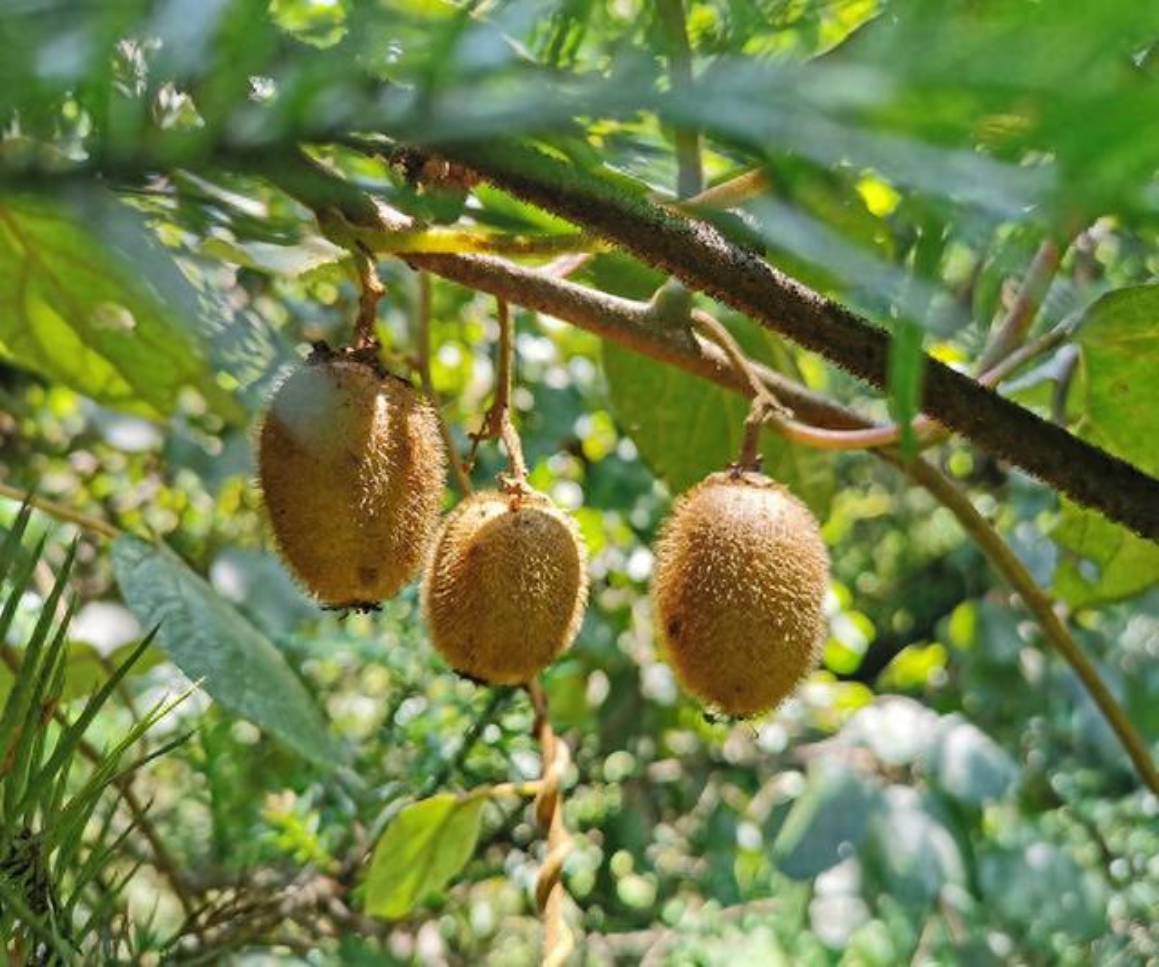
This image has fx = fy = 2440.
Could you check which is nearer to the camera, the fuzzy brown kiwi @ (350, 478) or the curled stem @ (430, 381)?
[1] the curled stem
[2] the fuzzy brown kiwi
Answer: 2
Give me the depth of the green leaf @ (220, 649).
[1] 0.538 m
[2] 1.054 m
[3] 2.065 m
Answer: 1
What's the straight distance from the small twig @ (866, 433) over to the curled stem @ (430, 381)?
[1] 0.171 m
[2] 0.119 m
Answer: 2
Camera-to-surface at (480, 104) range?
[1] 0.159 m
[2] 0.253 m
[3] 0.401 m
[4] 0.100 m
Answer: 2
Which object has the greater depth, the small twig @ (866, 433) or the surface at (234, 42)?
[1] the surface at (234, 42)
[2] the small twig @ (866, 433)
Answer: 2
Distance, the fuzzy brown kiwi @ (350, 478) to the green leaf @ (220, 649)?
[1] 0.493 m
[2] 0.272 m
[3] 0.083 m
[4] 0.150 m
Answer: 3
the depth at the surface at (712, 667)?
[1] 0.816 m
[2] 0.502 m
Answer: 2
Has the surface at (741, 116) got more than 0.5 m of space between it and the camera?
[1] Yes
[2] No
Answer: 2
